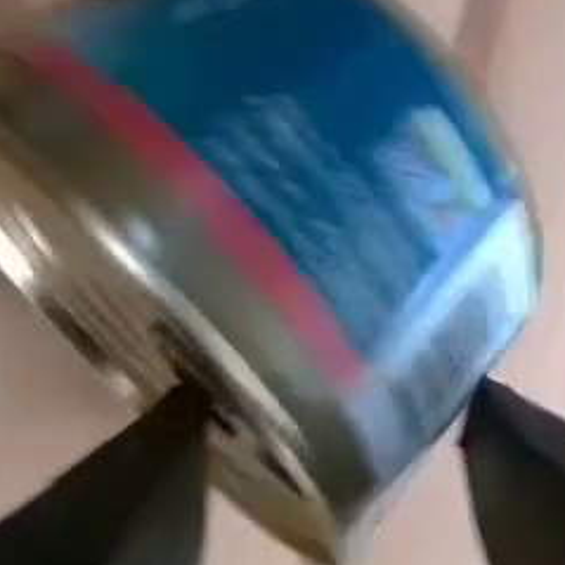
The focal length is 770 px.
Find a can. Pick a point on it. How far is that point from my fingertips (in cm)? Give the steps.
Where the fingertips would meet: at (350, 413), depth ≈ 10.9 cm
Can: at (216, 161), depth ≈ 7.7 cm
Ahead = object depth − fingertip depth = 7.7 − 10.9 = -3.2 cm
Right of the fingertips ≈ -1.7 cm
Down from the fingertips ≈ -3.1 cm
Straight-line distance = √(ahead² + right² + down²) = √((-3.2)² + (-1.7)² + (-3.1)²) = 4.8 cm
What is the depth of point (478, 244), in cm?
8.7
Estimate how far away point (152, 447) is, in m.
0.08
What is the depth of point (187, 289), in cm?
7.5
